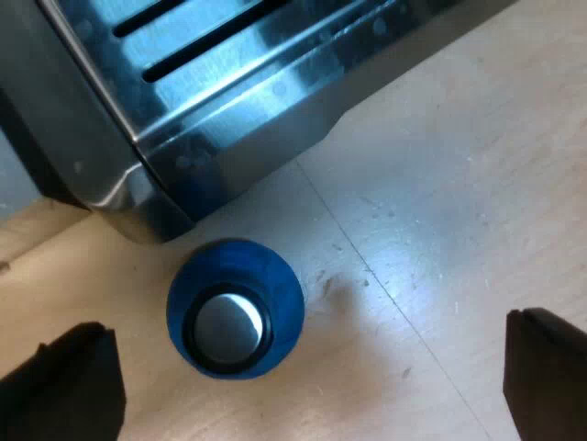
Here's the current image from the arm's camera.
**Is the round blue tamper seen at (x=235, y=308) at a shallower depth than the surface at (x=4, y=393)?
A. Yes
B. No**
B

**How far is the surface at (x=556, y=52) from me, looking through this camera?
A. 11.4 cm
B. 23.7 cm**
B

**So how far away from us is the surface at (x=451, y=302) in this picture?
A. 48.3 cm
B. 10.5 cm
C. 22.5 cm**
C

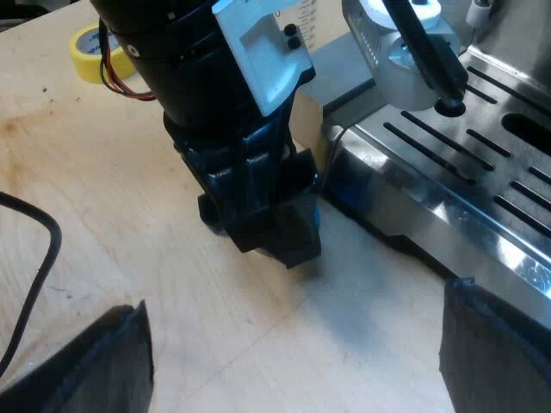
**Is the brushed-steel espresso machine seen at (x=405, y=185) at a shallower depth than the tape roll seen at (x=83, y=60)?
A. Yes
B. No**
A

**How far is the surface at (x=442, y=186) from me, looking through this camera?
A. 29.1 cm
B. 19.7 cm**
A

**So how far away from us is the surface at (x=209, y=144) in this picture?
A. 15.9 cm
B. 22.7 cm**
B

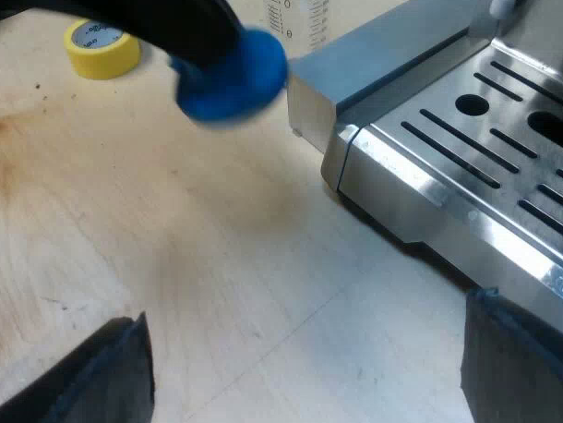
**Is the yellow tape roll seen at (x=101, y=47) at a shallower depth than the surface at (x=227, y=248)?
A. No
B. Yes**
A

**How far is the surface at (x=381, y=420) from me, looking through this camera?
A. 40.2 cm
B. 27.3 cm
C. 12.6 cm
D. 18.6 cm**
B

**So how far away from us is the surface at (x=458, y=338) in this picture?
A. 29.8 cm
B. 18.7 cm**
A

